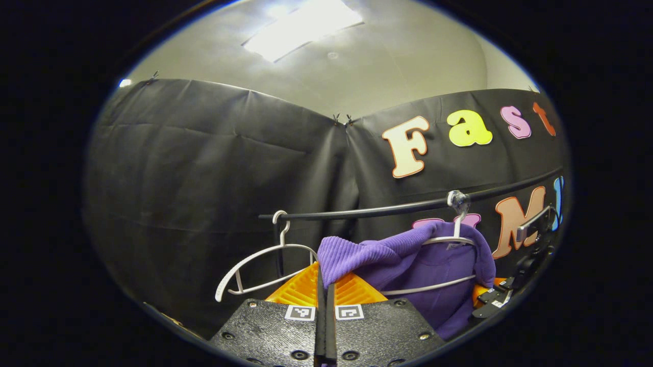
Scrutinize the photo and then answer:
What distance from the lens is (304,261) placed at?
589 mm

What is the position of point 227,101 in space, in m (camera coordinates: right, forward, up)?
(-0.427, 0.519, 0.412)

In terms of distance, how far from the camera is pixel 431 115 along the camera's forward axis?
0.642 m

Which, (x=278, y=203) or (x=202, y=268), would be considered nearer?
(x=202, y=268)

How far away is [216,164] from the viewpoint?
0.465 metres

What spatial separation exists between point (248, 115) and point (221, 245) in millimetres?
587

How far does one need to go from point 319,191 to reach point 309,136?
1.099 feet

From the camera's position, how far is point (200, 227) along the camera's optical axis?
0.387 m

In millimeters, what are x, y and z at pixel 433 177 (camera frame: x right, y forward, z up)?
(470, 604, 40)

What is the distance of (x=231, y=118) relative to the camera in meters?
0.530

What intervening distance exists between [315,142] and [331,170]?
0.188 metres

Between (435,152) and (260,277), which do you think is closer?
(260,277)

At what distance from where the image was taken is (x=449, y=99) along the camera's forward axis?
0.561 metres

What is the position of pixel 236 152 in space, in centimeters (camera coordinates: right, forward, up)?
(-33.0, 52.7, 13.8)

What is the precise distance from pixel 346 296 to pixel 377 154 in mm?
857

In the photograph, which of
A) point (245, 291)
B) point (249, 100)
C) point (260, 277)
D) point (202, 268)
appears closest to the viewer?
point (245, 291)

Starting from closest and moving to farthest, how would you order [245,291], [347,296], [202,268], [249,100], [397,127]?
[347,296], [245,291], [202,268], [249,100], [397,127]

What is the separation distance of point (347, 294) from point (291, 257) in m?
0.552

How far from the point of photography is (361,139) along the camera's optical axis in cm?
95.1

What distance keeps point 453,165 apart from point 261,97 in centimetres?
96.3

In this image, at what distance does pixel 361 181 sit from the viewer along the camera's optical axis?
2.934ft

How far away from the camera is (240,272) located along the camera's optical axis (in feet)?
1.444
